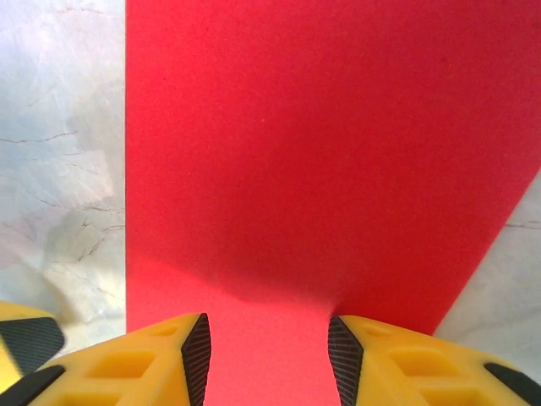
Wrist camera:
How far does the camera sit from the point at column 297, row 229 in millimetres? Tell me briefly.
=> Somewhere near 84 mm.
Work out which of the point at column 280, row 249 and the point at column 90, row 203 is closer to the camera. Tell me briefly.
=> The point at column 280, row 249 is the nearer one.
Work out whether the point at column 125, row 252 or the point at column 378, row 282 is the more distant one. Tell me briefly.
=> The point at column 125, row 252 is more distant.
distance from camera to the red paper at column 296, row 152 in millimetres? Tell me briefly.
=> The depth is 77 mm.
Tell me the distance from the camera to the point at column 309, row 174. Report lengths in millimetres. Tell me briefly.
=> Close to 78 mm.
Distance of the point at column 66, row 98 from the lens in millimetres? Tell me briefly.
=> The point at column 66, row 98 sits about 100 mm away.
